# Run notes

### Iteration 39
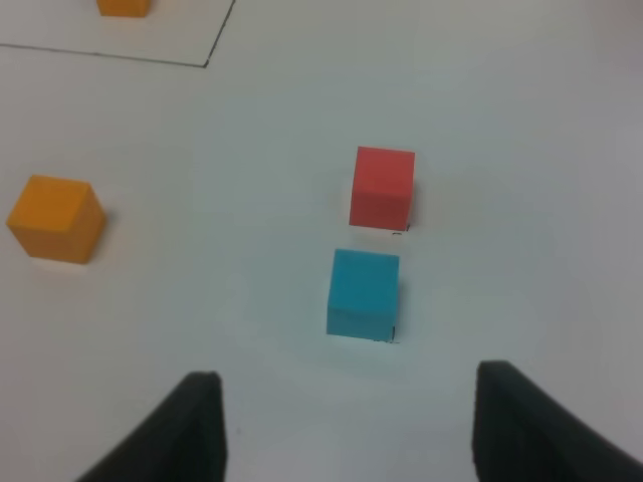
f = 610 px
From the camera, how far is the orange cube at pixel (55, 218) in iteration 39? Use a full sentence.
The camera sees the orange cube at pixel (55, 218) in iteration 39 at a depth of 392 millimetres.

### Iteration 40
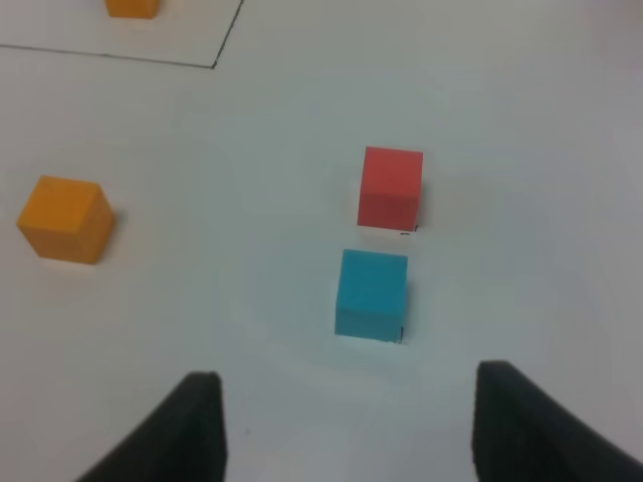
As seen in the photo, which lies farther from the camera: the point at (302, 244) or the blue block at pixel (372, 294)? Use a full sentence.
Of the point at (302, 244) and the blue block at pixel (372, 294), the one farther from the camera is the point at (302, 244).
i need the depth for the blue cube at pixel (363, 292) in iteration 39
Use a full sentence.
The camera is separated from the blue cube at pixel (363, 292) in iteration 39 by 369 millimetres.
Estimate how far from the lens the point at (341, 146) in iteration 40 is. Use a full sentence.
The point at (341, 146) in iteration 40 has a depth from the camera of 488 millimetres.
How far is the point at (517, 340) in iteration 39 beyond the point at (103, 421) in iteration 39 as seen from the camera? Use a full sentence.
Seen from the camera, the point at (517, 340) in iteration 39 lies further off than the point at (103, 421) in iteration 39 by about 301 millimetres.
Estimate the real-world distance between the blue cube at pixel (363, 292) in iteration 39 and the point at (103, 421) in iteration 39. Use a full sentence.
A string stretched from the blue cube at pixel (363, 292) in iteration 39 to the point at (103, 421) in iteration 39 would measure 279 millimetres.
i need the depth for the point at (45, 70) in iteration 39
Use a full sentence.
Measured from the camera, the point at (45, 70) in iteration 39 is 526 millimetres away.
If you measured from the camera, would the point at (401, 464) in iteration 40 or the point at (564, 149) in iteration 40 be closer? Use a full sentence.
Comparing the point at (401, 464) in iteration 40 and the point at (564, 149) in iteration 40, the smaller distance from the camera belongs to the point at (401, 464) in iteration 40.
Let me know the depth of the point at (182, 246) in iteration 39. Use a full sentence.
The point at (182, 246) in iteration 39 has a depth from the camera of 430 millimetres.
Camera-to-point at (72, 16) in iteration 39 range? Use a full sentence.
In camera coordinates, the point at (72, 16) in iteration 39 has a depth of 569 millimetres.
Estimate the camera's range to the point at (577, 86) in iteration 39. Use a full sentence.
By my estimate, the point at (577, 86) in iteration 39 is 537 millimetres from the camera.
